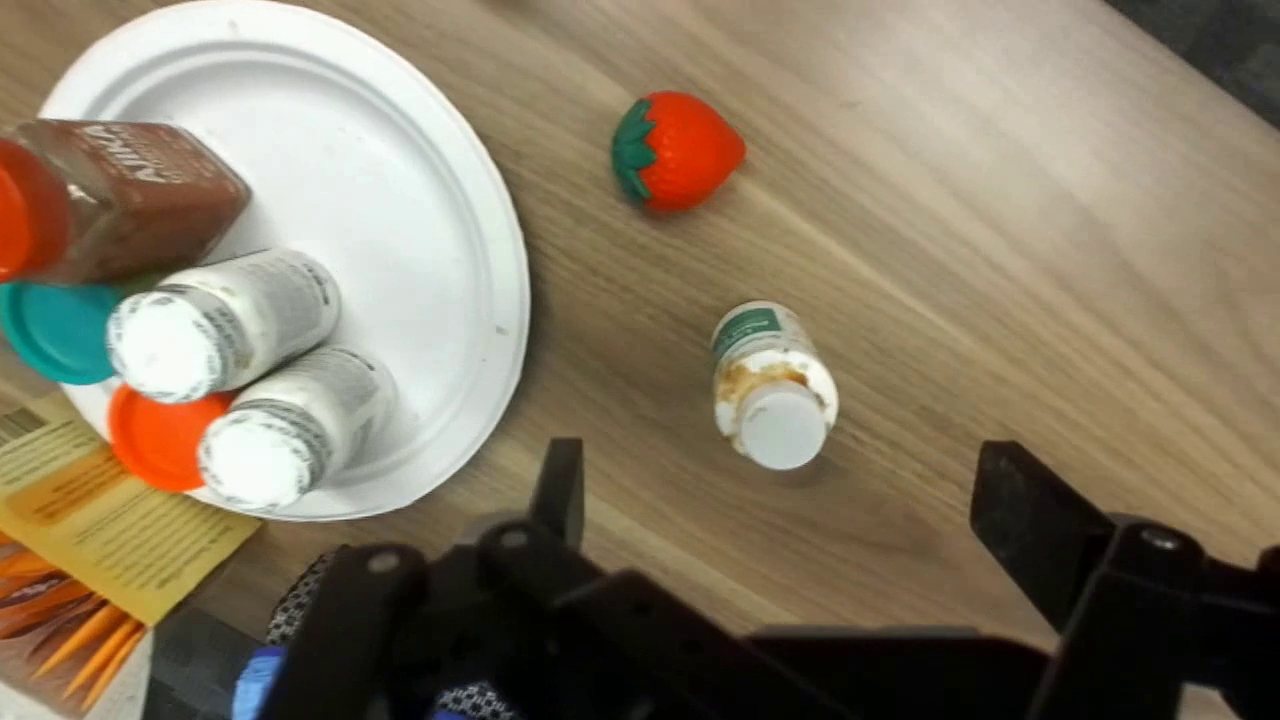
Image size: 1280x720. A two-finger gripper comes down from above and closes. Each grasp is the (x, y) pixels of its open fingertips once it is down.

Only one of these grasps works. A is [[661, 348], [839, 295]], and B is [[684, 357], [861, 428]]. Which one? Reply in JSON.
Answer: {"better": "B", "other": "slips"}

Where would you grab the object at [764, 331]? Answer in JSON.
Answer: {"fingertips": [[684, 412], [857, 359]]}

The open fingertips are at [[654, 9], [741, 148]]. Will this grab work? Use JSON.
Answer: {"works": false, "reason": "slips"}

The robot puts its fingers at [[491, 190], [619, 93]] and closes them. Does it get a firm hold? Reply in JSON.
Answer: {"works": false, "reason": "finger_hits_object"}

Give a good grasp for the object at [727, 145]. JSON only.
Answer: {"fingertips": [[614, 88], [729, 211]]}

